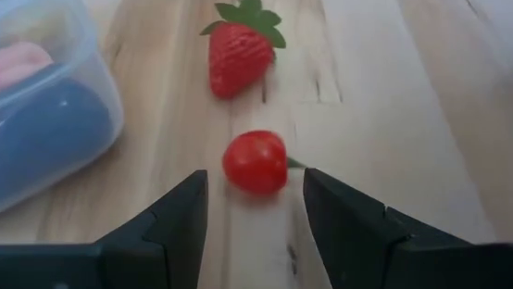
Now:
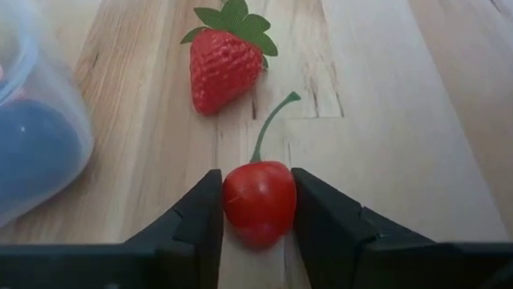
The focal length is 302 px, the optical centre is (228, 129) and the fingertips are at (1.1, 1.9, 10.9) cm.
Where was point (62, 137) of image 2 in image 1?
[98, 115]
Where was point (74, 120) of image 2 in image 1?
[109, 101]
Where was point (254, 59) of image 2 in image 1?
[266, 49]
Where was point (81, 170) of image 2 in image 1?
[111, 143]
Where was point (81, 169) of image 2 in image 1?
[112, 142]
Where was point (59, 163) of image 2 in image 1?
[94, 136]
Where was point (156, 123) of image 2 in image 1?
[177, 105]
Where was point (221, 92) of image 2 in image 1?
[237, 77]
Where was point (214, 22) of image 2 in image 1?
[232, 16]
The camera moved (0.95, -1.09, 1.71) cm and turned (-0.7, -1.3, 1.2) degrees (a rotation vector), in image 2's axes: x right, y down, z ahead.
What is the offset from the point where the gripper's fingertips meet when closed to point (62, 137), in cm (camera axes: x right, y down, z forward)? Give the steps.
Same point in image 1: (98, 115)
Lens distortion: small
Without the rotation = (98, 115) rotated by (0.7, 1.3, -1.2) degrees = (106, 114)
Parallax in x = 106 - 62 = 44 px
Pixels from centre = 106 - 228 = -122 px
Depth = (focal length * move right - pixels from centre * move ahead) / parallax = (302 * 0.95 - (-122) * 1.71) / 44 = (286.9 - (-208.62)) / 44 = 495.52 / 44 = 11.3 cm
Right of the camera = (x - centre x) * depth / focal length = (62 - 228) * 11.3 / 302 = -6.2 cm
Down from the camera = (y - centre y) * depth / focal length = (137 - 129) * 11.3 / 302 = 0.3 cm
Offset = (right, down, depth) - fingertips = (-6.2, 0.3, 11.3) - (1.1, 1.9, 10.9) = (-7.3, -1.6, 0.4) cm
Between the fingers? no
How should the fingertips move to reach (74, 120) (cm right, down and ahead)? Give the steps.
Same point in image 1: (109, 101)
Lens distortion: small
Without the rotation = (109, 101) rotated by (0.7, 1.3, -1.2) degrees = (116, 100)
Parallax in x = 116 - 74 = 42 px
Pixels from centre = 116 - 228 = -112 px
Depth = (focal length * move right - pixels from centre * move ahead) / parallax = (302 * 0.95 - (-112) * 1.71) / 42 = (286.9 - (-191.52)) / 42 = 478.42 / 42 = 11.4 cm
Right of the camera = (x - centre x) * depth / focal length = (74 - 228) * 11.4 / 302 = -5.8 cm
Down from the camera = (y - centre y) * depth / focal length = (120 - 129) * 11.4 / 302 = -0.3 cm
Offset = (right, down, depth) - fingertips = (-5.8, -0.3, 11.4) - (1.1, 1.9, 10.9) = (-6.9, -2.2, 0.5) cm
Between the fingers? no
